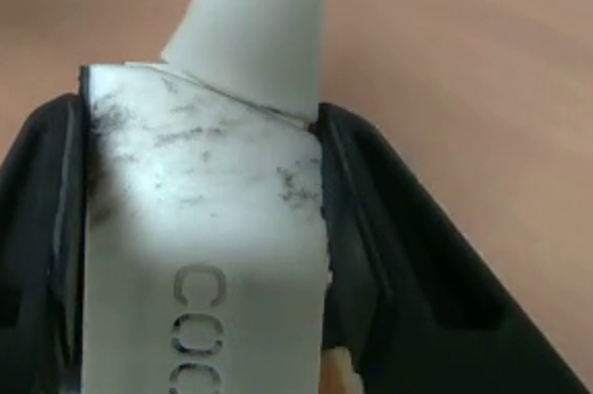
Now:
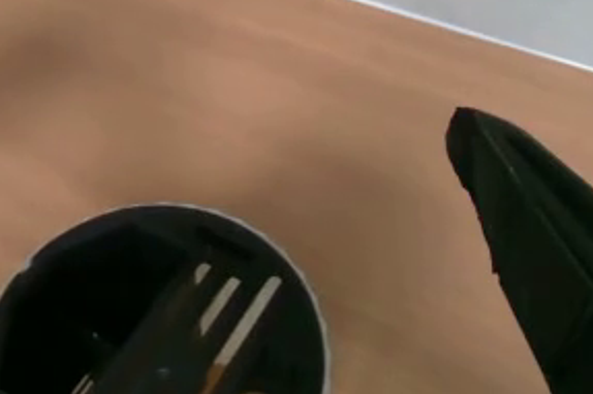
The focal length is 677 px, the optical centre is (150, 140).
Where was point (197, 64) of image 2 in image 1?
out of view
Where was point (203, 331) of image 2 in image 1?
hidden
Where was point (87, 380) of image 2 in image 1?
hidden
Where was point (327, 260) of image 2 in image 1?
hidden
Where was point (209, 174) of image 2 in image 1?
hidden
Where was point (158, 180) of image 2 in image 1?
hidden
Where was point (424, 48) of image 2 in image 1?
out of view
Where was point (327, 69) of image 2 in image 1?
out of view
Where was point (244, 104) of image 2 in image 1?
hidden
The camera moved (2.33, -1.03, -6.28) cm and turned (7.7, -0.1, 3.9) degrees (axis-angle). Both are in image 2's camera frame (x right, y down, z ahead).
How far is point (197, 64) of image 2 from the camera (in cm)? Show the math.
In image 1: out of view, so can't triangulate
Depth: about 69.8 cm
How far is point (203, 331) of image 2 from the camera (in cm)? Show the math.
In image 1: hidden, so can't triangulate
Depth: about 27.9 cm
